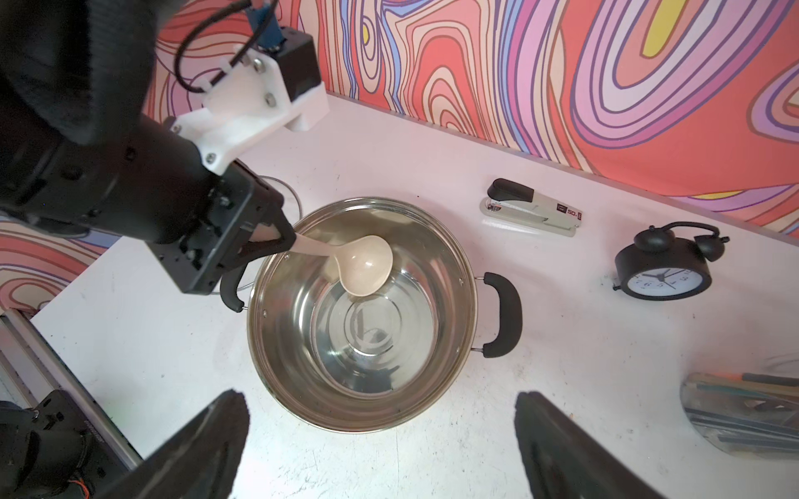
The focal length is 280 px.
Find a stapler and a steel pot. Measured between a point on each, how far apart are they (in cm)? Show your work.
Stapler: pixel (514, 203), depth ≈ 45.7 cm
Steel pot: pixel (356, 361), depth ≈ 39.9 cm
Gap in the image plane ≈ 33.4 cm
Depth gap = 45.7 − 39.9 = 5.8 cm
Total distance = √(gap in the image plane² + depth gap²) = √(33.4² + 5.8²) = 33.9 cm
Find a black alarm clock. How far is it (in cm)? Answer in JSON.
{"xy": [661, 265], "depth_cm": 34.5}
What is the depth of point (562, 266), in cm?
44.0
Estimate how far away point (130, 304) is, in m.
0.481
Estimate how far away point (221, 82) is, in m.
0.151
